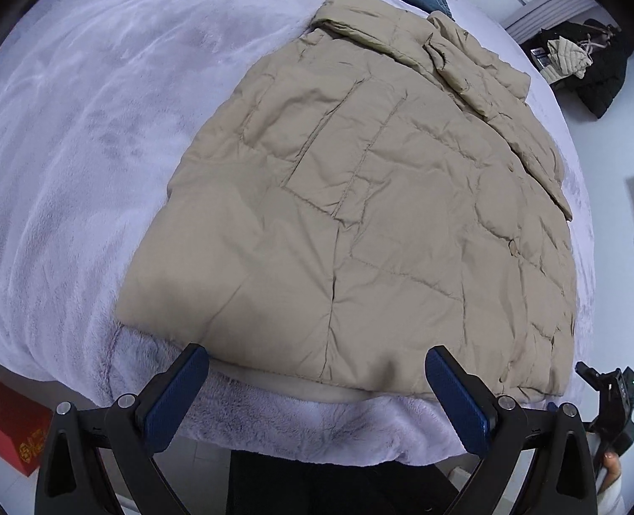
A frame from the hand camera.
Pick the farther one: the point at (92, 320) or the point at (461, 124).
point at (461, 124)

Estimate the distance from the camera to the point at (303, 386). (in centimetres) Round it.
13

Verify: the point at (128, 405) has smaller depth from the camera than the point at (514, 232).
Yes.

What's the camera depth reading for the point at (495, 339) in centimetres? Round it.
17

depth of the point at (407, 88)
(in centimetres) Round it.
19

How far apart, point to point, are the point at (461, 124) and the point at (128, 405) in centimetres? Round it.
30

